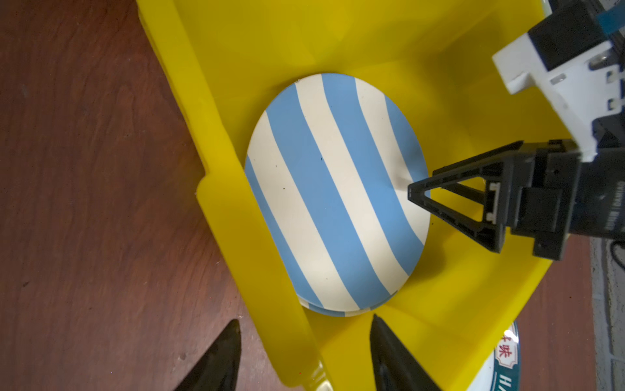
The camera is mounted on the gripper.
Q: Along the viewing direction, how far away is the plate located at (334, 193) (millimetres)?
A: 199 mm
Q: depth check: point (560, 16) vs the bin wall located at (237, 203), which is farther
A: point (560, 16)
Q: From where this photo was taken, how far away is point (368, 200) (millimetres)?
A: 214 mm
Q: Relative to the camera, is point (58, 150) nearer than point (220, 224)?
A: no
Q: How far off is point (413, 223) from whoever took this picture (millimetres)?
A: 235 mm
